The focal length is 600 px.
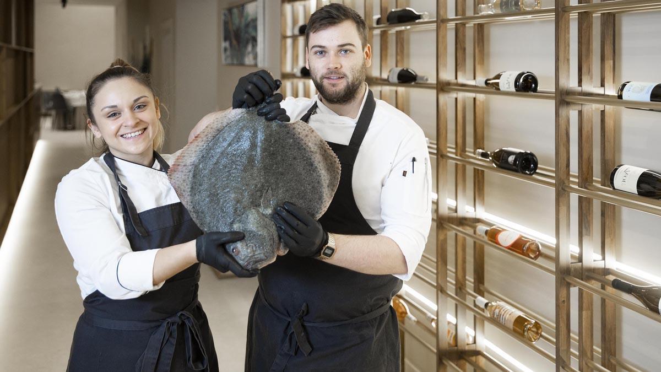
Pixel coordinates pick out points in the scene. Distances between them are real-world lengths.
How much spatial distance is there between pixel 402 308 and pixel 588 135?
5.01 ft

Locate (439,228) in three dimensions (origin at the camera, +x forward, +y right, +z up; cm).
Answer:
(275, 50, -19)

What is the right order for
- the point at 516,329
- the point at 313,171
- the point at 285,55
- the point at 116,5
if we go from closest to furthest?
the point at 313,171
the point at 516,329
the point at 285,55
the point at 116,5

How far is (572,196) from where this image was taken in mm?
2188

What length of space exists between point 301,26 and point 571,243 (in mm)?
2521

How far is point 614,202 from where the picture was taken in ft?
5.67

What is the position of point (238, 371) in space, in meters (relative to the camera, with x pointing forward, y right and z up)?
(3.45, -0.52, -1.06)

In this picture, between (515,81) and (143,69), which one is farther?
(143,69)

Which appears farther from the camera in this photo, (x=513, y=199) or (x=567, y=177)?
(x=513, y=199)

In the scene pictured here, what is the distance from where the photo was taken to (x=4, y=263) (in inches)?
206

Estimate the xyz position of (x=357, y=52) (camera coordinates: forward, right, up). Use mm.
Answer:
(1686, 76, 372)

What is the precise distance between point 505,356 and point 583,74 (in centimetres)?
132

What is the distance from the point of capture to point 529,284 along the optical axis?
2449 millimetres

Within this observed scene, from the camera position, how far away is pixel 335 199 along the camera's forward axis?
5.70 ft

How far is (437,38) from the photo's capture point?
262cm

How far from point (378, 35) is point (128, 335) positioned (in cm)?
247

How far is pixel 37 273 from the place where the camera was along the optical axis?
4984 millimetres

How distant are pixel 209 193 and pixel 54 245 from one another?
16.7 ft

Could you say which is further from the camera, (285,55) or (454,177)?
(285,55)

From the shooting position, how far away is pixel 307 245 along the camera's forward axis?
4.16 ft

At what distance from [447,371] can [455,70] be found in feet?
4.61

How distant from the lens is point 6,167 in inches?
246

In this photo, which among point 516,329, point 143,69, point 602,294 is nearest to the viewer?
point 602,294
